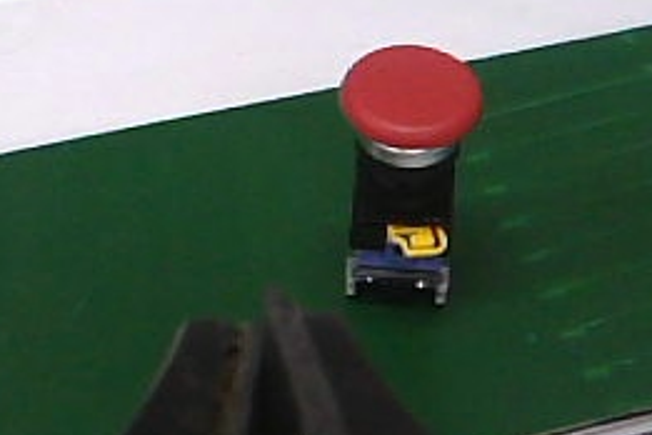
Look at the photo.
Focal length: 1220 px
[request] Before I pick it up, is the red button @ column 410, row 96 wider than 56 millimetres?
[reply] No.
